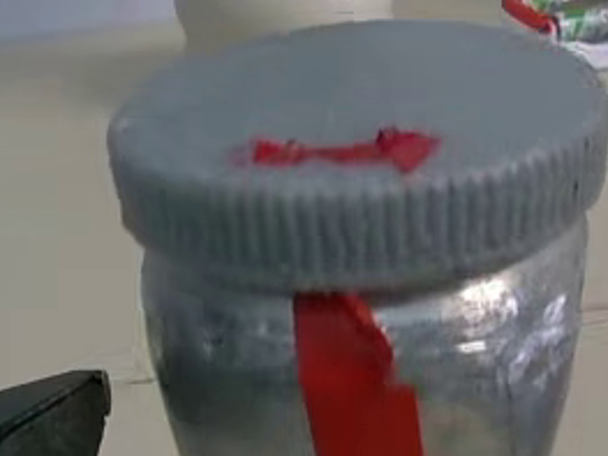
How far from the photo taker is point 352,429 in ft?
0.258

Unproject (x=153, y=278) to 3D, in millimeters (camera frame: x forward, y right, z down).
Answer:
(90, -15, 5)

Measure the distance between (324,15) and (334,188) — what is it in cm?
35.0

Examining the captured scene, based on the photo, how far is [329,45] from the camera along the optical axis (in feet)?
0.361

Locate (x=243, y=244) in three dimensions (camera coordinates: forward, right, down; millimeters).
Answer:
(76, -5, 1)

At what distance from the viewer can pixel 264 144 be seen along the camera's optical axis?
8.2cm

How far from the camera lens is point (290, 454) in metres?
0.082

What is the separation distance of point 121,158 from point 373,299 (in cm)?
2.8

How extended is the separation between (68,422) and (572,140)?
53mm

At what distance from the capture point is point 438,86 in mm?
90

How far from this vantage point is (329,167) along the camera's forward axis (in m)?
0.076

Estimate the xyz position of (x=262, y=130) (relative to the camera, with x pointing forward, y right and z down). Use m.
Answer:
(0.086, -0.004, -0.009)

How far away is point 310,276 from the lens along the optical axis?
2.94 inches

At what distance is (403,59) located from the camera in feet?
0.332

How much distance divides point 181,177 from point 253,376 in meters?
0.018

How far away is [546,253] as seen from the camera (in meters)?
0.079

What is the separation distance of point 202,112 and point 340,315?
0.028 m

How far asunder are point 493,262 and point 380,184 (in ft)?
0.040
